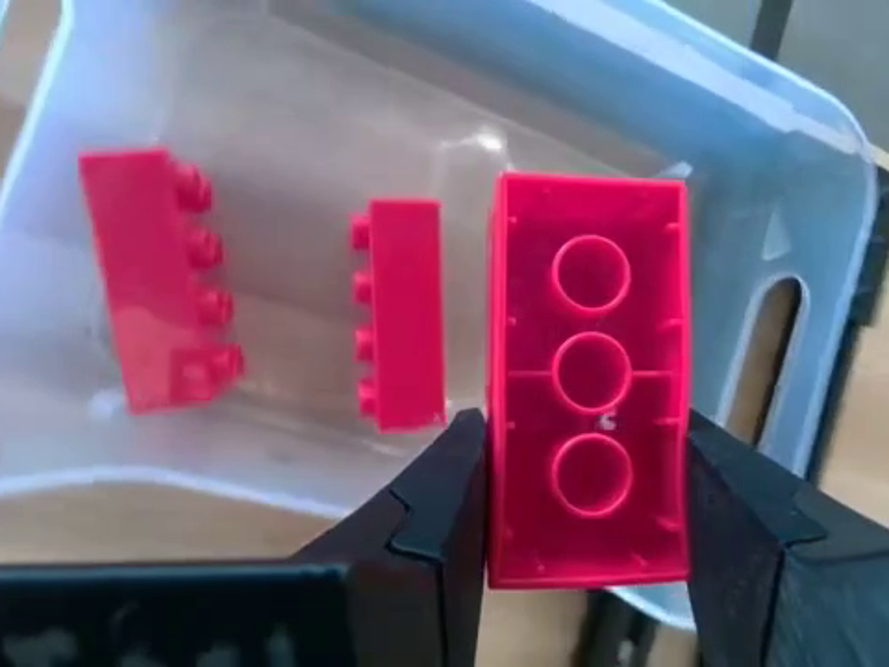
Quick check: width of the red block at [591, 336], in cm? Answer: Best guess: 2.9 centimetres.
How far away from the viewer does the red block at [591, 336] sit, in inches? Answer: Depth: 3.5 inches.
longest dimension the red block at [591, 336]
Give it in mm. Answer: I'd say 59 millimetres.
